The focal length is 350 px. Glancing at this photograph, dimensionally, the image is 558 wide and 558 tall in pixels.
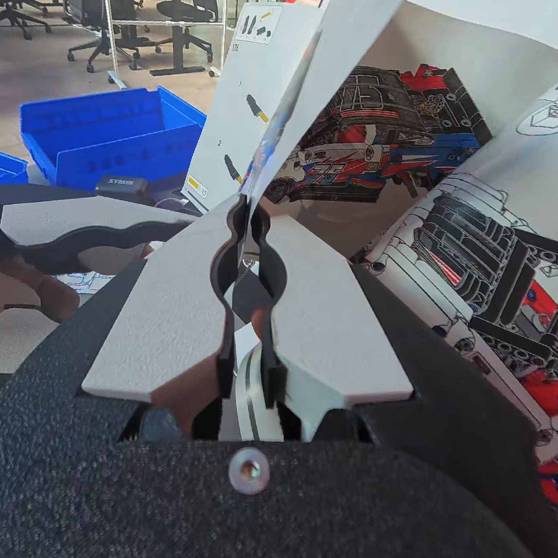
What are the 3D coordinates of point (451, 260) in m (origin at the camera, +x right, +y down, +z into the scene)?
(0.084, -0.011, 0.178)

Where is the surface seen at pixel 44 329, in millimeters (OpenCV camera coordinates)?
(-92, 19, 133)

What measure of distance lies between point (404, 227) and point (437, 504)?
166 millimetres

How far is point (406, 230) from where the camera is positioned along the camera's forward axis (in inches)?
7.79

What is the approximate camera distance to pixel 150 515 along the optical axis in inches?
1.94

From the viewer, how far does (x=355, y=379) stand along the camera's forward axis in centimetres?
7.1

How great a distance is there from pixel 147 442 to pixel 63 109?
762 millimetres

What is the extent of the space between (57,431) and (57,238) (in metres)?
0.118

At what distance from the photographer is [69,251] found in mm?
159

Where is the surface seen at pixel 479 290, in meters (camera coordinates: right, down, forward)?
(0.092, 0.003, 0.171)

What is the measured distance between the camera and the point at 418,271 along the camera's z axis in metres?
0.187

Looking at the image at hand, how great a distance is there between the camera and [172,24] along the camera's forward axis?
266.5cm

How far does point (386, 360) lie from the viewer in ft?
0.245

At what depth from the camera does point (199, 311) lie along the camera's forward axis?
8.1 cm

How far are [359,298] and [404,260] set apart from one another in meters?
0.117

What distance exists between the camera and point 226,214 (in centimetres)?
11.3

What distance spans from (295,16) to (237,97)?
0.257 ft

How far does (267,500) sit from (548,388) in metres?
0.159
